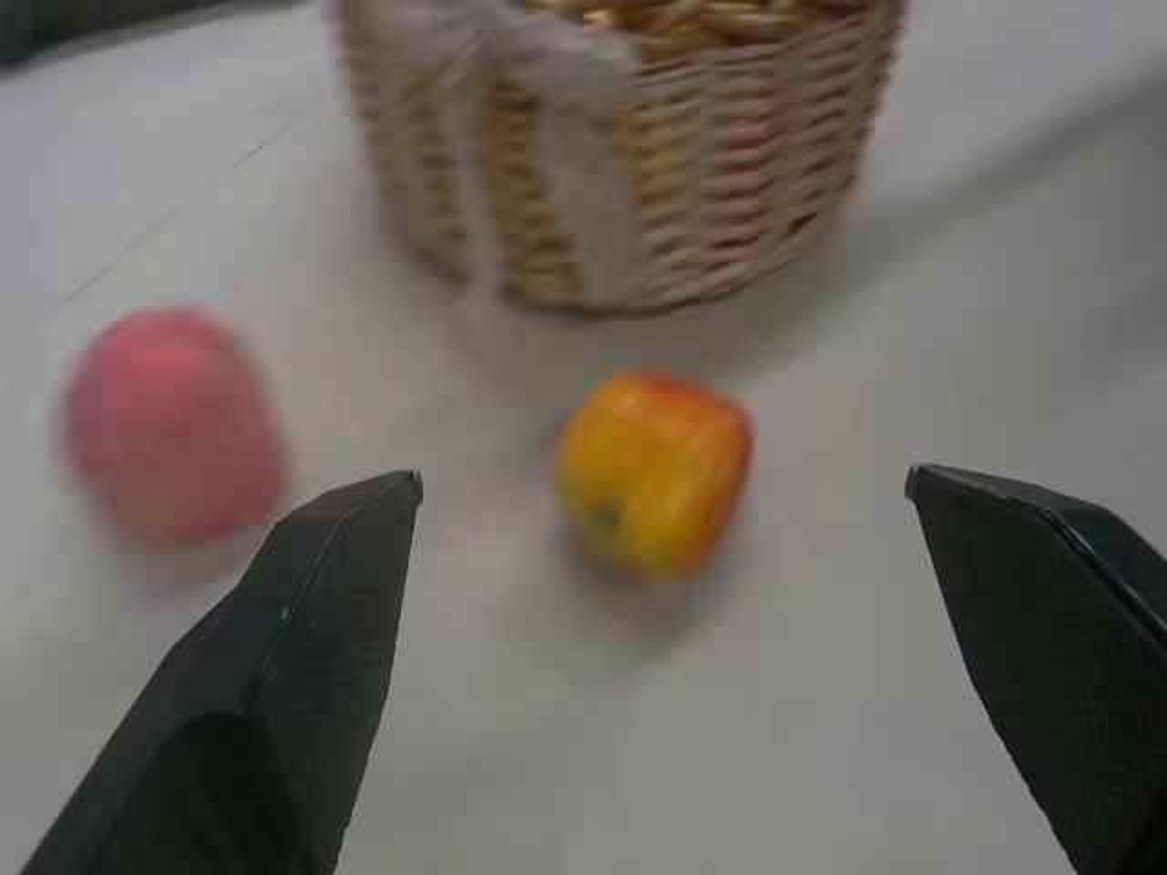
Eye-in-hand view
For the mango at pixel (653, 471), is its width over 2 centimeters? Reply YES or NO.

YES

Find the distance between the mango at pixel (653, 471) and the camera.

The estimated depth of the mango at pixel (653, 471) from the camera is 17.5 centimeters.

